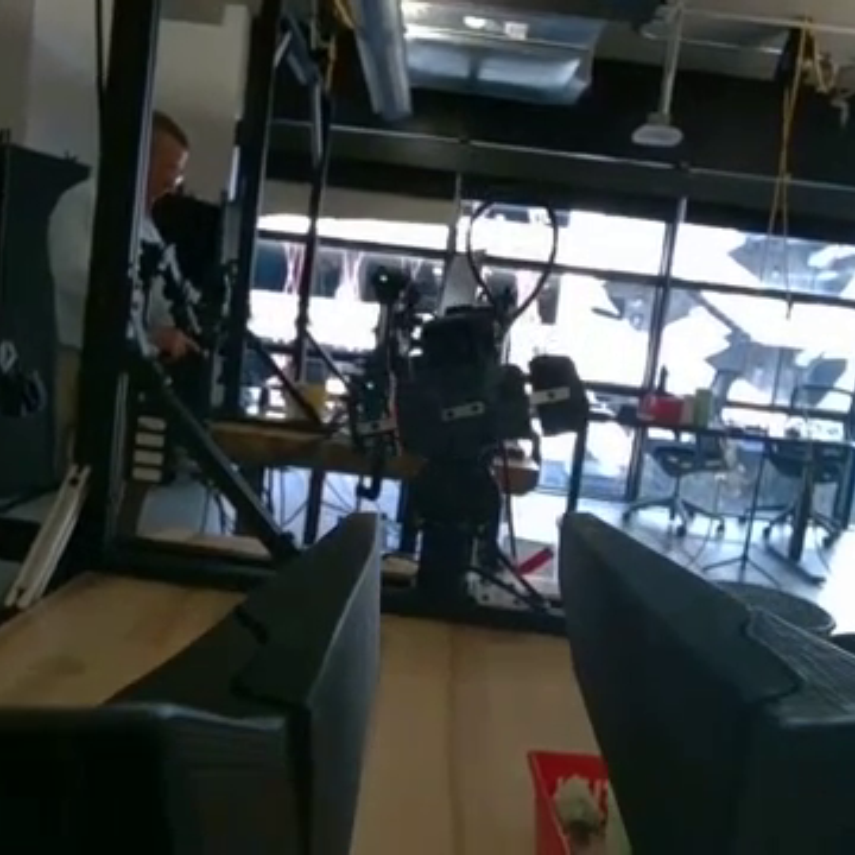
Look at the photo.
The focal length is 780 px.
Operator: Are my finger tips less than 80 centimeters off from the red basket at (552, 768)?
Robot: yes
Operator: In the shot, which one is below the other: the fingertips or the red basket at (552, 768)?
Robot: the red basket at (552, 768)
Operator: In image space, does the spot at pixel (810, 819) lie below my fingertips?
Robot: yes
